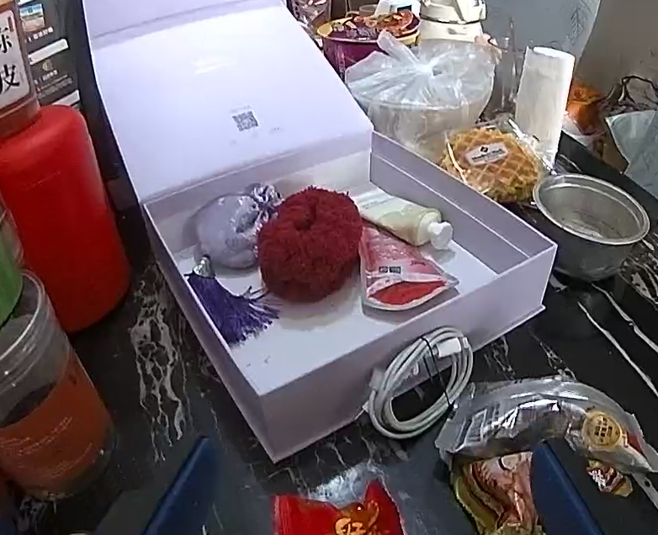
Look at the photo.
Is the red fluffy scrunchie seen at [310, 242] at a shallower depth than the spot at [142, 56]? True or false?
True
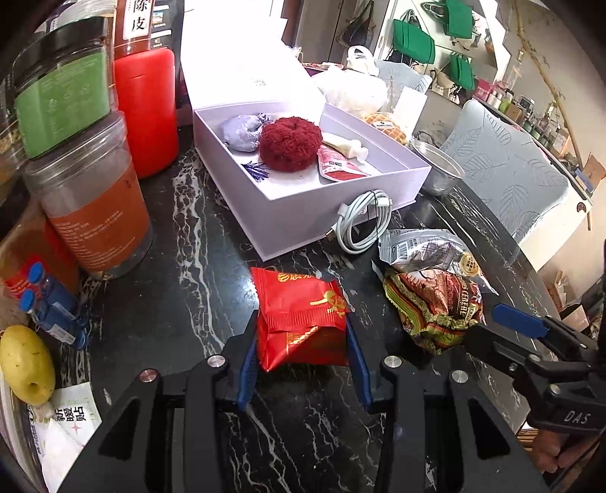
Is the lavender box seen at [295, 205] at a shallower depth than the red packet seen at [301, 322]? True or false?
False
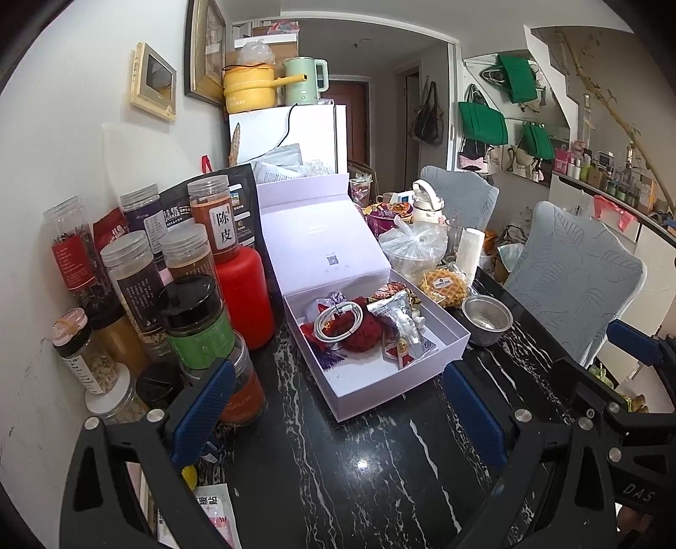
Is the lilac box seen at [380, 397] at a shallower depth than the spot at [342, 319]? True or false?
True
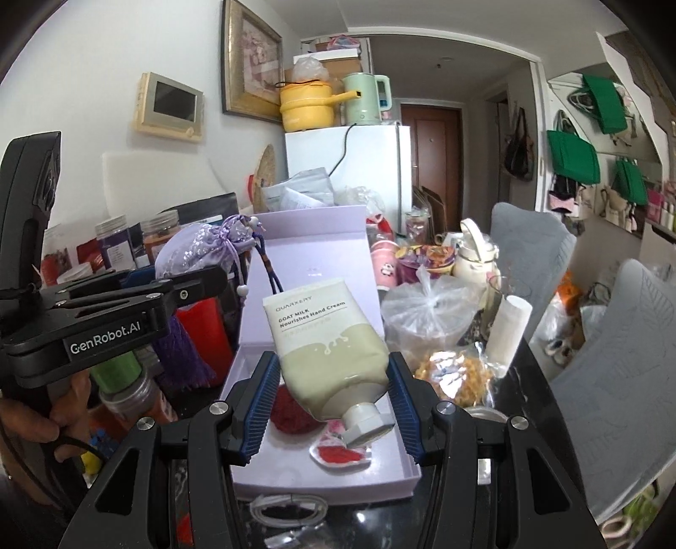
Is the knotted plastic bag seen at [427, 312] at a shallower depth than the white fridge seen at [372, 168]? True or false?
True
